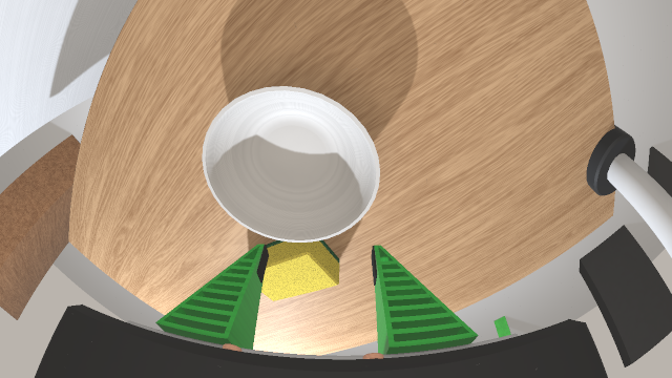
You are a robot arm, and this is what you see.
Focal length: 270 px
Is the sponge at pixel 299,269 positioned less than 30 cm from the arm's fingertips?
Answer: Yes
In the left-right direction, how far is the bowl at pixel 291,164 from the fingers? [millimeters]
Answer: Maybe 35 mm left.
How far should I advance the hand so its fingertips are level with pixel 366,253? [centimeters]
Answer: Around 13.3 cm to go.
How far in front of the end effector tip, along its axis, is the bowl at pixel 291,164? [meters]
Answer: The bowl at pixel 291,164 is 0.130 m ahead.
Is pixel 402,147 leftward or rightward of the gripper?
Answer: That's right.
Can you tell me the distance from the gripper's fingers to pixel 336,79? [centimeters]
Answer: Something like 13.9 cm.
